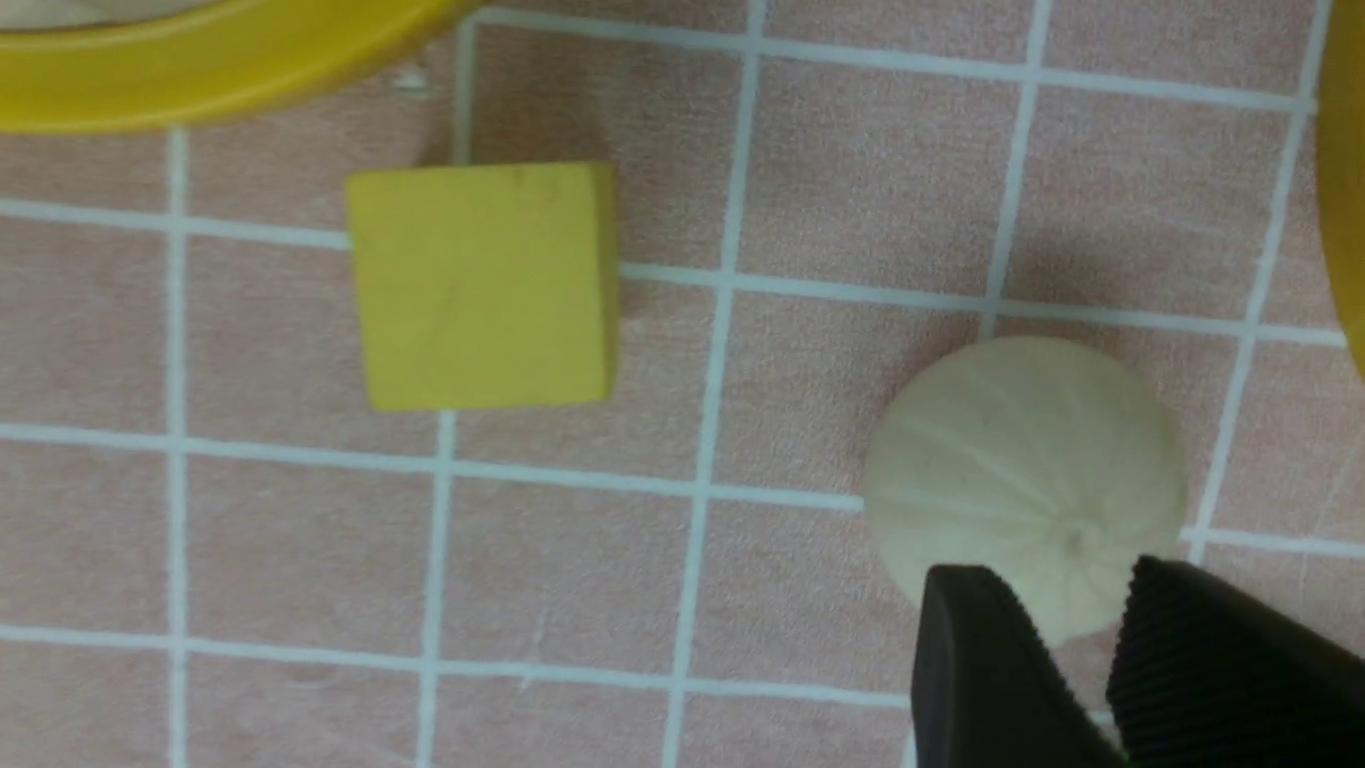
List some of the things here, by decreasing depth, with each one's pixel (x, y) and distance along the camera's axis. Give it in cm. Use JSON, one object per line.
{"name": "yellow bowl", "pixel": [223, 59], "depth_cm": 14.7}
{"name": "white round object", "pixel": [1048, 465], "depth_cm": 14.1}
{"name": "yellow cube", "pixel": [479, 287], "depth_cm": 13.6}

